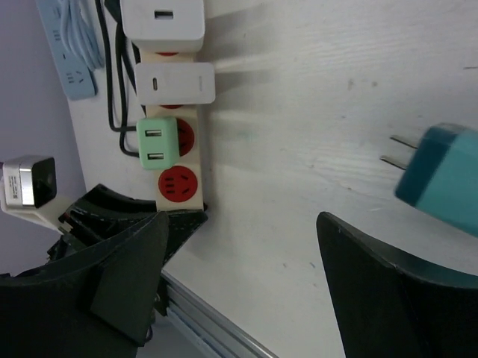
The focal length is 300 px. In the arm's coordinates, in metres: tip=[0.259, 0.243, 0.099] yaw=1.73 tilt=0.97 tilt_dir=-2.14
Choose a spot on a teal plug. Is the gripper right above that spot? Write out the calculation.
Teal plug: at (441, 183)
Where the gripper would land: (335, 184)
Gap right in the picture ≈ 0.070 m
Gap up in the picture ≈ 0.023 m
Picture right, in the arm's axes = (cos(yaw), sin(yaw)) = (cos(1.73), sin(1.73)) = (-0.159, 0.987)
Picture up, in the arm's axes = (-sin(yaw), cos(yaw)) = (-0.987, -0.159)
Move = gap right * picture right + gap up * picture up = 0.070 * (-0.159, 0.987) + 0.023 * (-0.987, -0.159) = (-0.034, 0.065) m
Target = tip + move = (0.259, 0.243) + (-0.034, 0.065) = (0.225, 0.308) m
Length of the move = sqrt((-0.034)^2 + 0.065^2) = 0.073 m
Lined up (within 0.02 m)? 0.073 >= 0.02, so no
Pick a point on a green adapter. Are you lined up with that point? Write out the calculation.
Green adapter: at (157, 142)
Where the gripper would land: (335, 184)
Gap right in the picture ≈ -0.104 m
Gap up in the picture ≈ 0.027 m
Picture right, in the arm's axes = (cos(yaw), sin(yaw)) = (cos(1.73), sin(1.73)) = (-0.159, 0.987)
Picture up, in the arm's axes = (-sin(yaw), cos(yaw)) = (-0.987, -0.159)
Move = gap right * picture right + gap up * picture up = -0.104 * (-0.159, 0.987) + 0.027 * (-0.987, -0.159) = (-0.010, -0.107) m
Target = tip + move = (0.259, 0.243) + (-0.010, -0.107) = (0.249, 0.136) m
Length of the move = sqrt((-0.010)^2 + (-0.107)^2) = 0.107 m
Lined up (within 0.02 m)? 0.107 >= 0.02, so no
